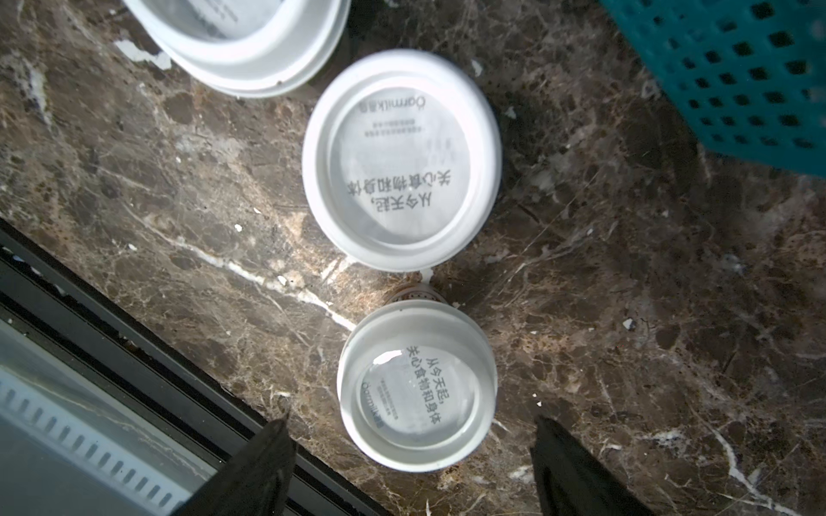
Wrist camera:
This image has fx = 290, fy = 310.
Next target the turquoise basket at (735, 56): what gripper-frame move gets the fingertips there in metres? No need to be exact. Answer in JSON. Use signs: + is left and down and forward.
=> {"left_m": -0.12, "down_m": -0.10, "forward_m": 0.06}
